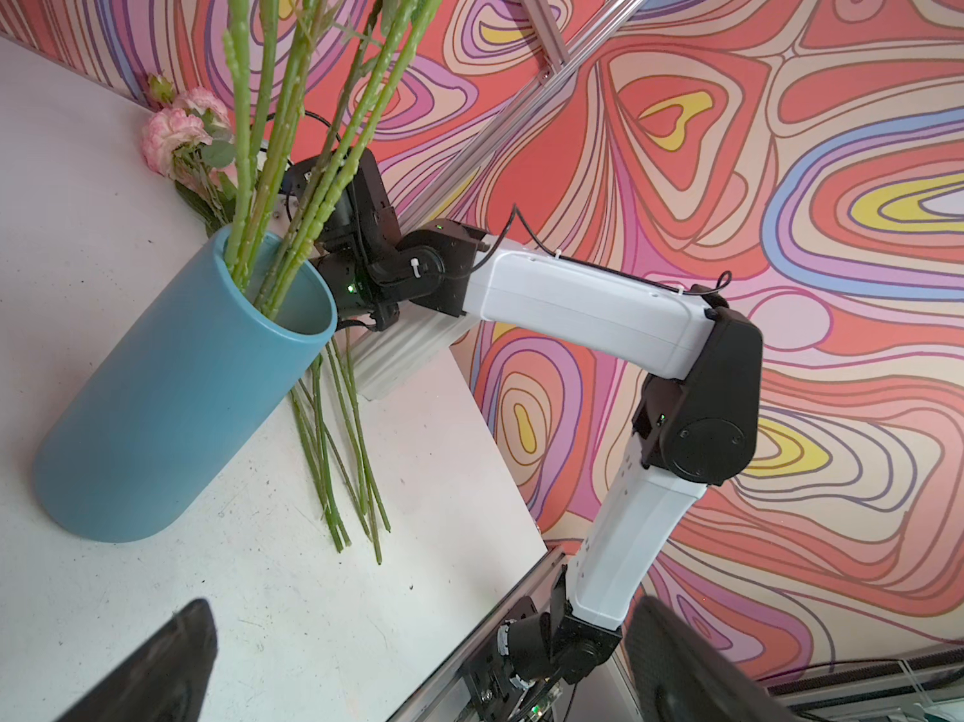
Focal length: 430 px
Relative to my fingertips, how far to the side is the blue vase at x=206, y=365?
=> Left 0.101 meters
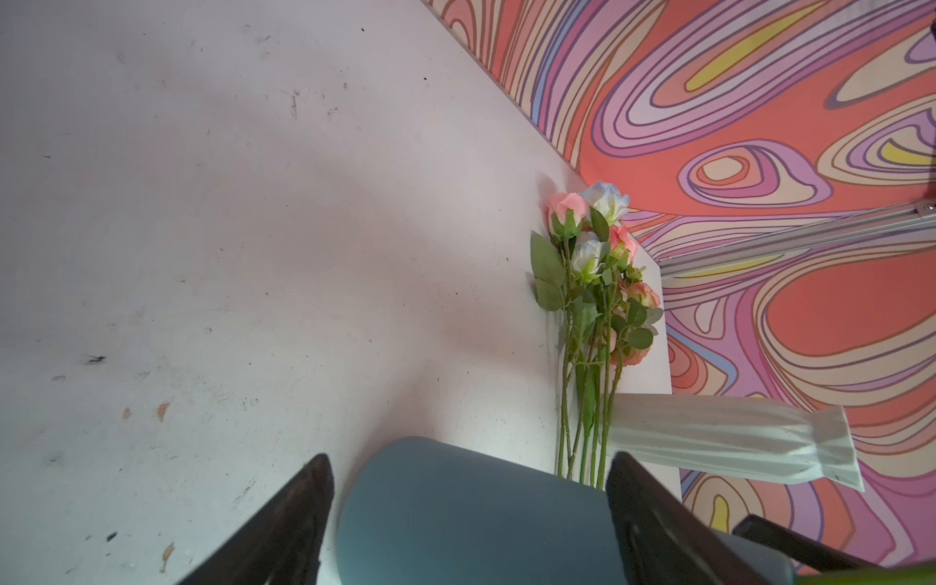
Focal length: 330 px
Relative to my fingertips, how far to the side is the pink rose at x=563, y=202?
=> Right 0.126 meters
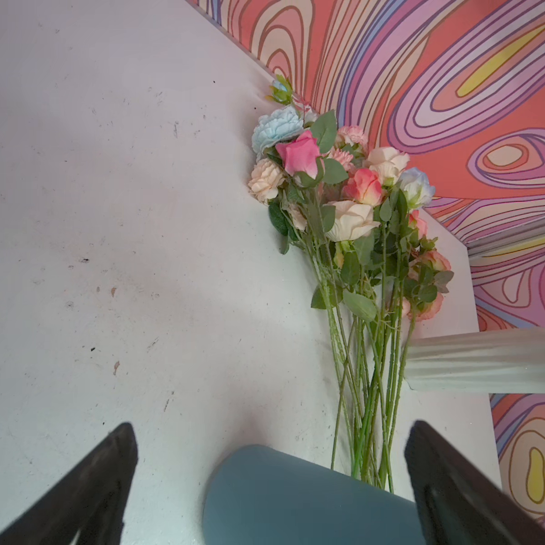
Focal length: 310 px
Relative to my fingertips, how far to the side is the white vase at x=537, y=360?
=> Right 0.331 meters
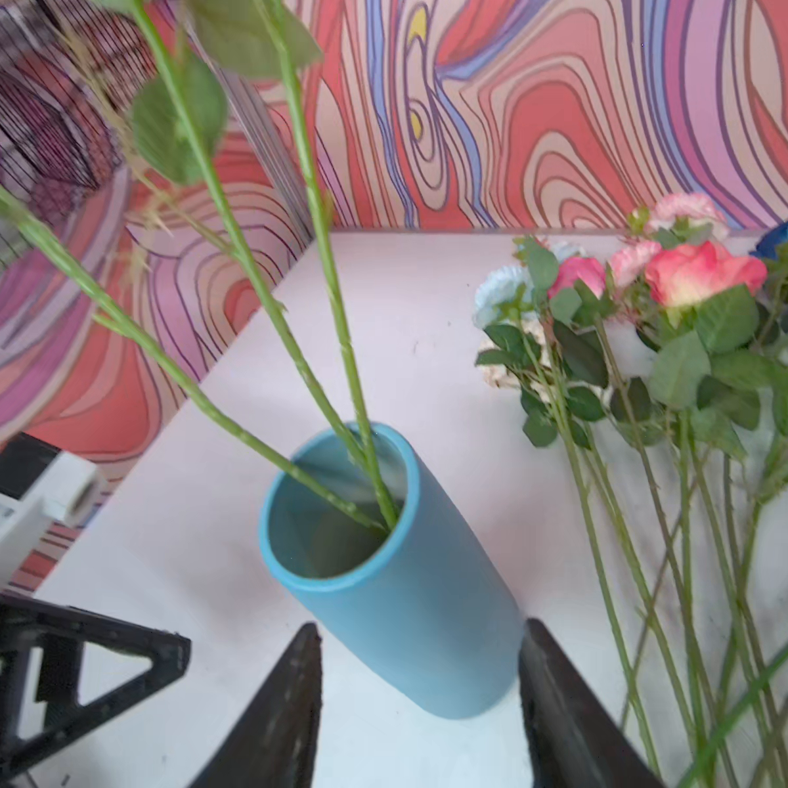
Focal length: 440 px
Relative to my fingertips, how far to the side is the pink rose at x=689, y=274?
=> Right 0.229 meters
